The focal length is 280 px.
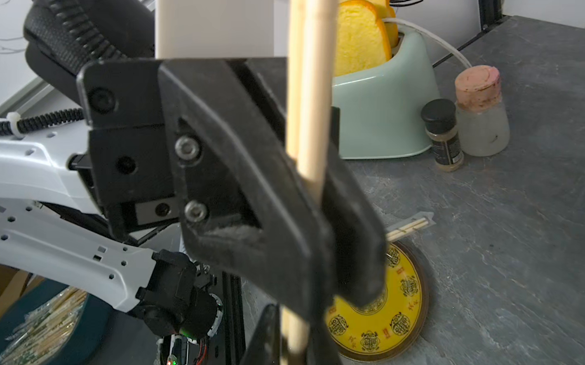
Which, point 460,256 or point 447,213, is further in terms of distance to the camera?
point 447,213

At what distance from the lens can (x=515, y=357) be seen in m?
0.277

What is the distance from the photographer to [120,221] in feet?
0.363

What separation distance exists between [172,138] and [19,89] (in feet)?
2.012

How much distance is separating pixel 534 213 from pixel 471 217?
0.063m

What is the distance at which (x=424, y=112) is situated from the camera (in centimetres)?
36.6

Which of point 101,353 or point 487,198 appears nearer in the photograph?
point 487,198

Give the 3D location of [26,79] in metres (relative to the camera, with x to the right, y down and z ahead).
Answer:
(-0.473, -0.172, 0.472)

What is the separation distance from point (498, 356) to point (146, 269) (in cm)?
40.2

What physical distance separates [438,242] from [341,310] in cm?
15.2

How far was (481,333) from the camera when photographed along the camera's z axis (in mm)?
298

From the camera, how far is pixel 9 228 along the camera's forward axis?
287 millimetres

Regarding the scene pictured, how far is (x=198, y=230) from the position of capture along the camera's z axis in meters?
0.091

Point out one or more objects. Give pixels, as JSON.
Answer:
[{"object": "chopsticks", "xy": [312, 84]}]

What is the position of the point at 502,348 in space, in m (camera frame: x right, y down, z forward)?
(0.204, 0.149, 0.285)

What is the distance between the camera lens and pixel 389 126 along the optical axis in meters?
0.415

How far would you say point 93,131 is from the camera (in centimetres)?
9.5

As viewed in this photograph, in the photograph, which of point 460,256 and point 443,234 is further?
point 443,234
